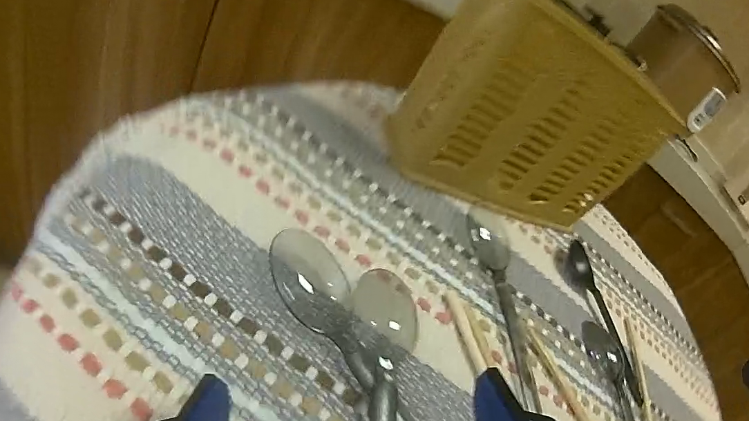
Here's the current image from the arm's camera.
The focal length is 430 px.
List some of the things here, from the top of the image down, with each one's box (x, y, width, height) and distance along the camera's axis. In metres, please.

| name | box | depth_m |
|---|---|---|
| metal spoon | [467, 213, 74, 200] | 0.292 |
| metal spoon | [565, 240, 79, 166] | 0.317 |
| wooden chopstick | [445, 291, 43, 86] | 0.241 |

